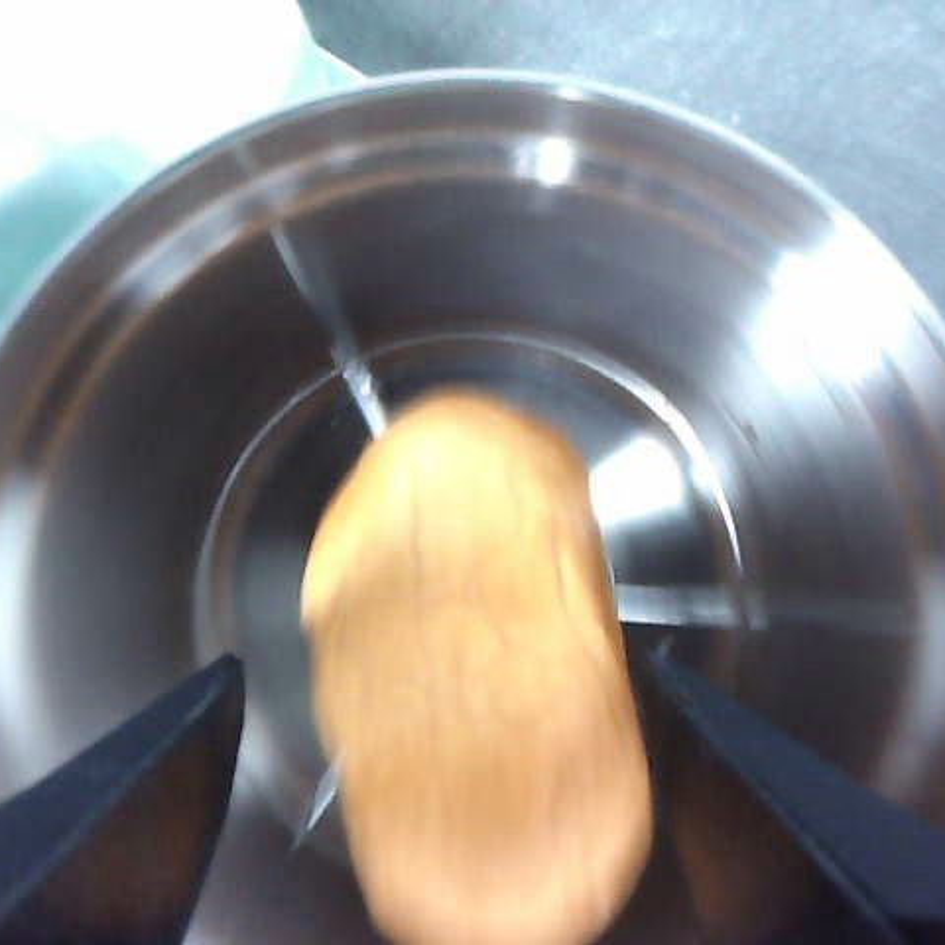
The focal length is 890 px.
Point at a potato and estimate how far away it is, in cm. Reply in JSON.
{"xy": [479, 723], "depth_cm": 12.4}
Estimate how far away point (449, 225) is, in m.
0.151
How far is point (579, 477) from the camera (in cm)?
13.9
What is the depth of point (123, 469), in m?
0.156
